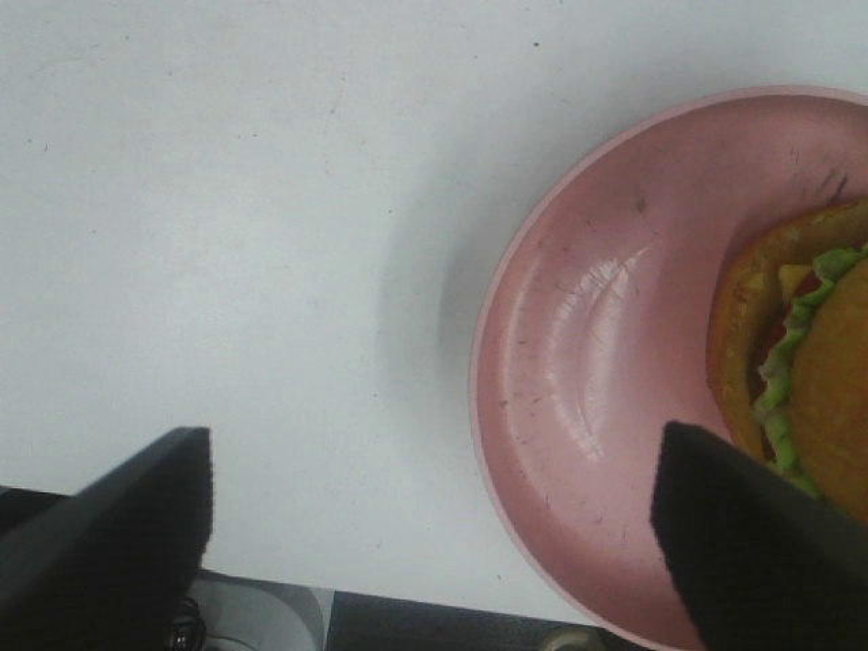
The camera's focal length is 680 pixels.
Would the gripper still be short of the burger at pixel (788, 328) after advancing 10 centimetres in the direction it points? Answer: No
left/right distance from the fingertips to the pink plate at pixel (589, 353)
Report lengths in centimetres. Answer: 6.4 centimetres to the right
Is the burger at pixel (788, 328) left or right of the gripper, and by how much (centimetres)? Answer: 10.7 centimetres to the right
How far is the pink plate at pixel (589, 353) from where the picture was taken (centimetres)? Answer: Approx. 26.7 centimetres
